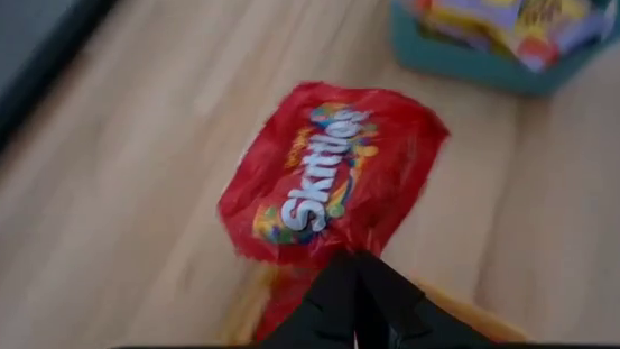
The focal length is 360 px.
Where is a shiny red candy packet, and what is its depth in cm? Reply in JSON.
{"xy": [318, 196], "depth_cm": 11.5}
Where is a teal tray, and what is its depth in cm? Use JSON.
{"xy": [424, 54], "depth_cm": 27.2}
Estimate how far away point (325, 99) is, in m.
0.14
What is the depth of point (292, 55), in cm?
31.8
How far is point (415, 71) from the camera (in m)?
0.30
